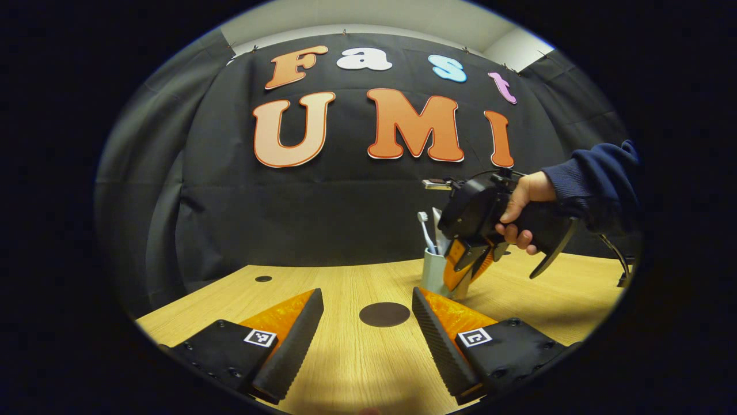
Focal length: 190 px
Operator: If I'm looking through this camera, how far away is pixel x=356, y=81?
Robot: Around 54.0 centimeters
Operator: Work out how far pixel x=407, y=267 is from pixel x=325, y=215.
Robot: Around 35.2 centimeters
Operator: How far into the scene is pixel x=467, y=204, counting from the camera?
Robot: Around 20.0 centimeters
Operator: How much distance separates the camera from pixel x=487, y=270?
Robot: Around 46.7 centimeters
Operator: Would pixel x=286, y=252 be farther from the viewpoint than pixel x=455, y=313? Yes or no?
Robot: Yes
Operator: How distant is pixel x=286, y=252 from pixel x=467, y=204?
Robot: Around 63.4 centimeters
Operator: Tell me how far into the scene pixel x=325, y=215 sits, measured from the camera.
Robot: Around 62.1 centimeters
Operator: Can you tell how far pixel x=407, y=267 is from the camera?
Robot: Around 60.7 centimeters
